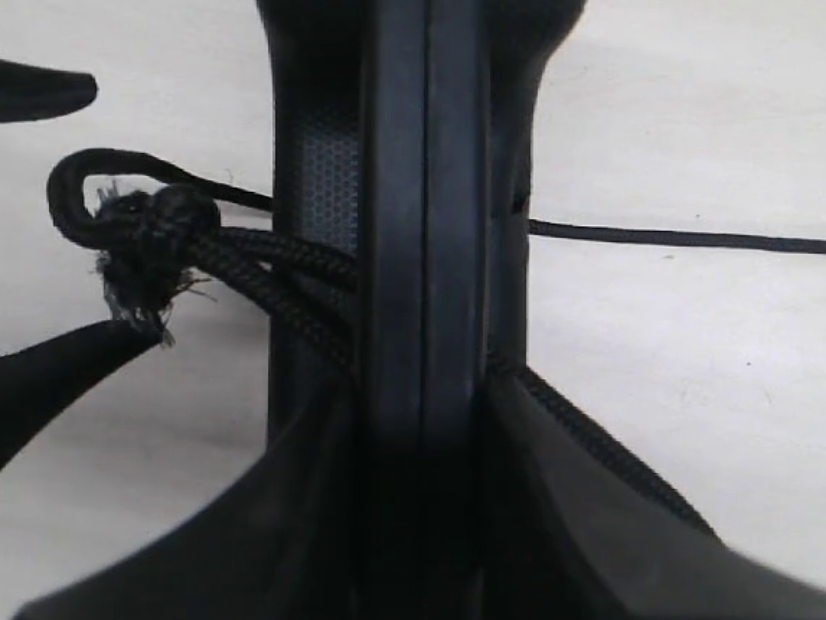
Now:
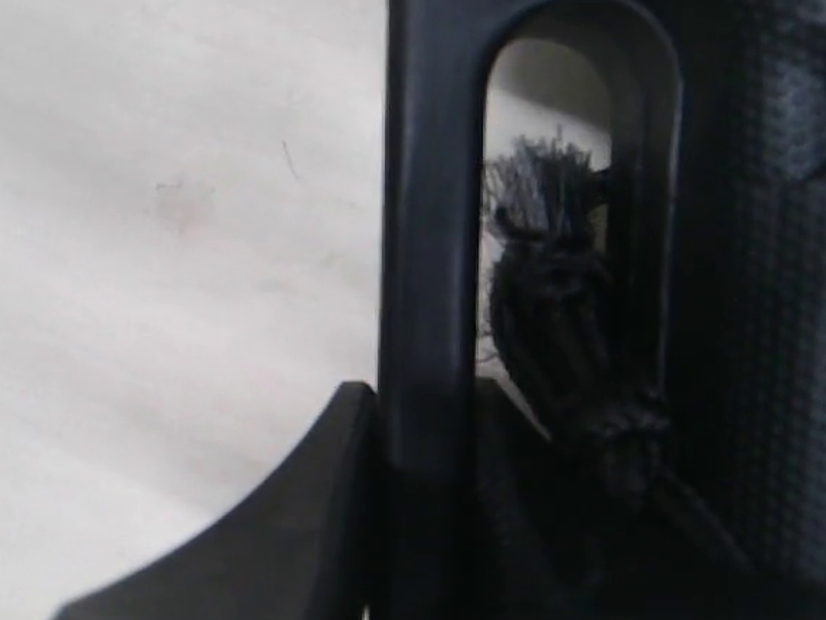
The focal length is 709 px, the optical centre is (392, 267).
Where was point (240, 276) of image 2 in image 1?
out of view
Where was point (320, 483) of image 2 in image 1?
on the gripper
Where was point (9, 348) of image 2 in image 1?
out of view
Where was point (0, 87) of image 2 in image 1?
out of view
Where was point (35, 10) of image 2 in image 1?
out of view
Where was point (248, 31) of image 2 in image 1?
out of view
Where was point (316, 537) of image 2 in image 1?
on the gripper
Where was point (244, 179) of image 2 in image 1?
out of view
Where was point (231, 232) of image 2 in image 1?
out of view
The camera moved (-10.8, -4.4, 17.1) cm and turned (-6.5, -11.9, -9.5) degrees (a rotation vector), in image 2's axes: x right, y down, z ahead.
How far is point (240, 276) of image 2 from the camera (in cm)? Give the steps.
Same point in image 1: out of view, so can't triangulate
Estimated depth ~ 20.4 cm
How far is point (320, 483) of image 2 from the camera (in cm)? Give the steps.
Same point in image 1: it moves with the camera, so can't triangulate
Estimated depth ~ 9.0 cm
